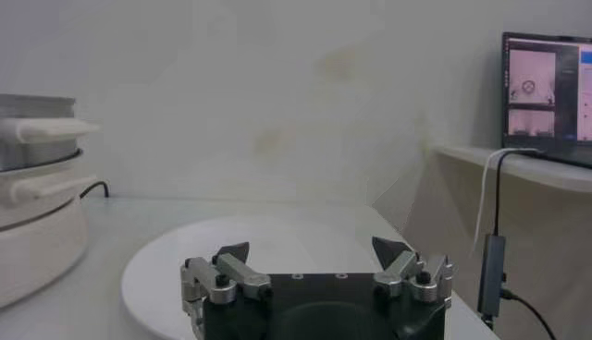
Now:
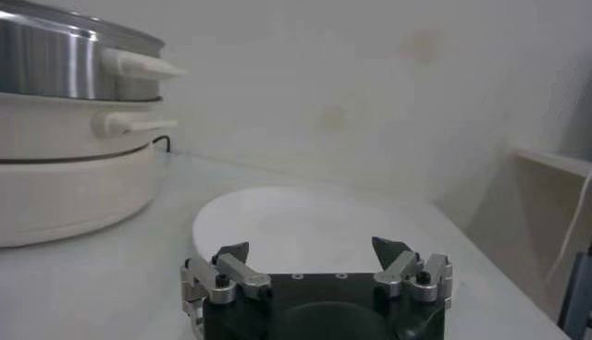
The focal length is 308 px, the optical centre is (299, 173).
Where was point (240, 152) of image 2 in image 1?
[181, 186]
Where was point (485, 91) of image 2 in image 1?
[399, 99]
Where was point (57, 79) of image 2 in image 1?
out of view
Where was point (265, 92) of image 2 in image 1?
[197, 125]
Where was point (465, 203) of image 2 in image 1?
[401, 202]
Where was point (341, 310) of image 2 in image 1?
on the gripper
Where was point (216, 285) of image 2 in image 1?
on the gripper
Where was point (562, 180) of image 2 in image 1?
[478, 168]
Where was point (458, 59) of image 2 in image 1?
[371, 74]
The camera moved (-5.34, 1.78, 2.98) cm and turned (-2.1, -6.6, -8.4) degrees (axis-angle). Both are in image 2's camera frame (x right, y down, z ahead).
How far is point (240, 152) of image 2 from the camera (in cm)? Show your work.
Match in image 1: (181, 186)
Lens distortion: small
Without the rotation = (181, 186) rotated by (2.1, 6.6, 8.4) degrees = (220, 160)
Disparity in x = 220 − 240 = -20 px
Pixels from centre = 220 − 299 = -79 px
Depth = (focal length × move right − pixels from centre × move ahead) ÷ disparity = (308 × (-5.34) − (-79) × 2.98) ÷ (-20) = (-1644.72 − (-235.42)) ÷ (-20) = -1409.3 ÷ (-20) = 70.5 cm
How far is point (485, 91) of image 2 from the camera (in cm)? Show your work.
Match in image 1: (399, 99)
Lens distortion: small
Without the rotation = (399, 99) rotated by (2.1, 6.6, 8.4) degrees = (452, 102)
Disparity in x = 452 − 485 = -33 px
Pixels from centre = 452 − 299 = 153 px
Depth = (focal length × move right − pixels from centre × move ahead) ÷ disparity = (308 × (-5.34) − 153 × 2.98) ÷ (-33) = (-1644.72 − 455.94) ÷ (-33) = -2100.66 ÷ (-33) = 63.7 cm
